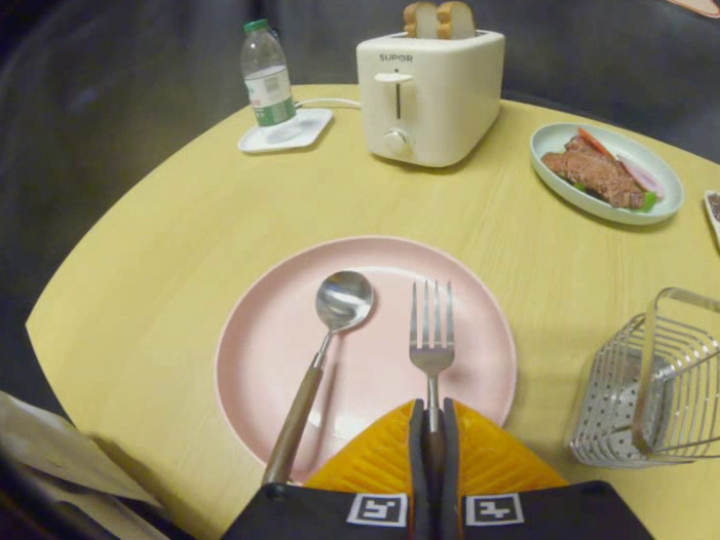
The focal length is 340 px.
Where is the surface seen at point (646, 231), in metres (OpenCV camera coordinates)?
(0.296, -0.049, 0.257)

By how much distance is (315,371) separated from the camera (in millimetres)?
209

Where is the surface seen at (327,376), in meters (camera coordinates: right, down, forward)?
(-0.026, 0.086, 0.230)

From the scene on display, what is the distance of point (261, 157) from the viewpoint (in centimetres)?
46.2

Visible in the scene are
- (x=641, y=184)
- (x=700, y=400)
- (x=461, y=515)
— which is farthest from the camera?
(x=641, y=184)

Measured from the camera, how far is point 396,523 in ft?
0.180

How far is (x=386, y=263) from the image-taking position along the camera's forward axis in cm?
27.6

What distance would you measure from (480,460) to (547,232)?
27.0cm

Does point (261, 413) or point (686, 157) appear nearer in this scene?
point (261, 413)

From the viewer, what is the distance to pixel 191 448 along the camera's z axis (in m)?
0.213

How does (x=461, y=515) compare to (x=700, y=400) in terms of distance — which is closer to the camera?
(x=461, y=515)

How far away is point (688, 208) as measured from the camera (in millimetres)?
262

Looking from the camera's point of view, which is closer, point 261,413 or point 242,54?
point 261,413

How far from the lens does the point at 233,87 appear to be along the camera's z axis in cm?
72.7

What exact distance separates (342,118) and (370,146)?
164mm

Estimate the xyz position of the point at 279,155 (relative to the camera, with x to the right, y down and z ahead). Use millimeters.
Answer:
(-124, -186, 455)

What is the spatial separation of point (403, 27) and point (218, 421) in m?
0.758

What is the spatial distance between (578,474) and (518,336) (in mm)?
132

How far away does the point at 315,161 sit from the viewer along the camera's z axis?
1.389ft

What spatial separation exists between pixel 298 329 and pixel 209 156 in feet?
1.410

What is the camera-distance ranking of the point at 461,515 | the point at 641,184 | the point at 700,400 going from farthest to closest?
the point at 641,184
the point at 700,400
the point at 461,515

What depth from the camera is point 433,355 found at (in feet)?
0.551

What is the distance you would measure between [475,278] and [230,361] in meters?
0.192
